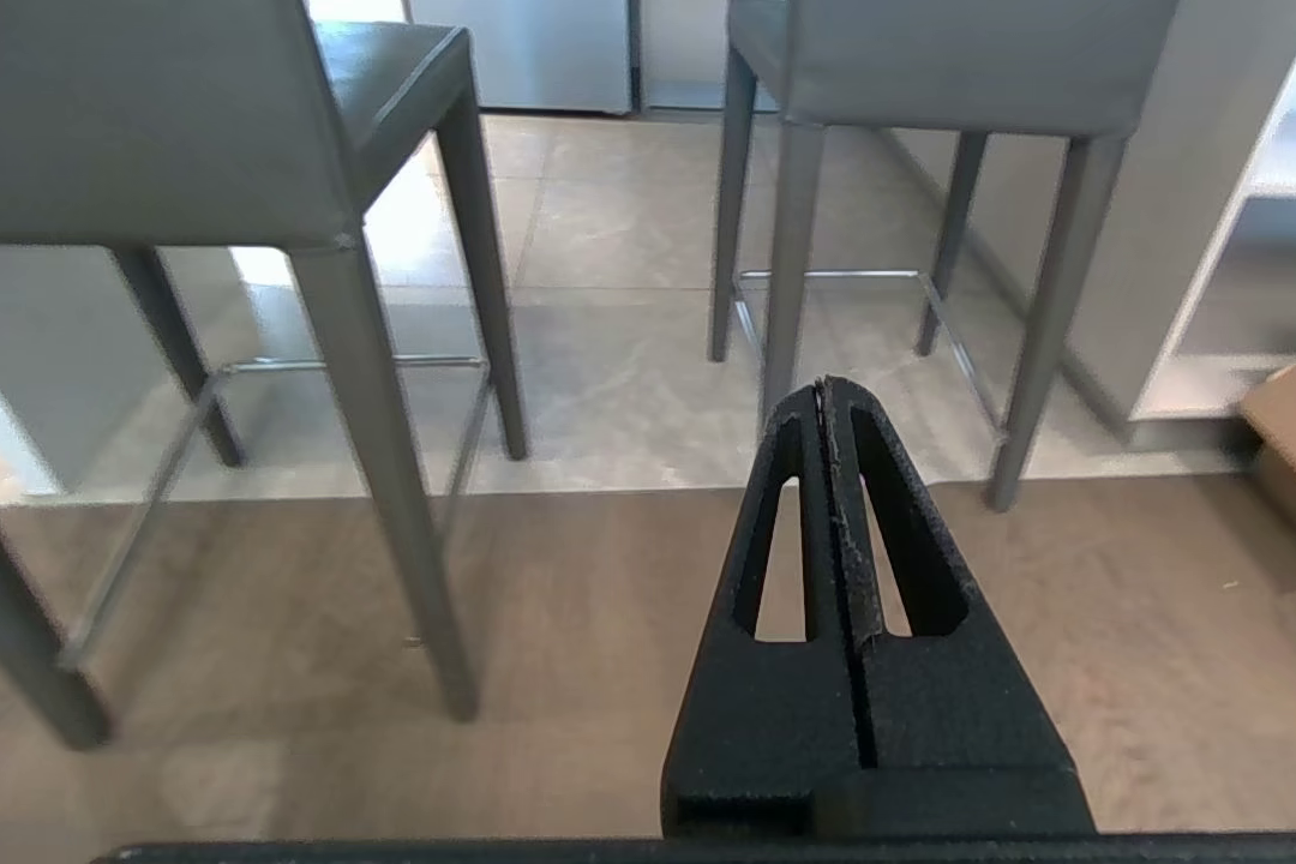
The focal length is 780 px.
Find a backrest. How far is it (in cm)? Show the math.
Location: (1036, 67)
Endpoints: (789, 68), (1153, 68)
Apparent size = 1153 - 789 = 364 px
Actual size: about 37.0 cm
Depth = focal length * actual size / apparent size = 780 * 37.0 / 364 = 79.3 cm
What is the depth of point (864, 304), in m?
1.618
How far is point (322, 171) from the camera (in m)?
0.461
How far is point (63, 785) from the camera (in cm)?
73.7
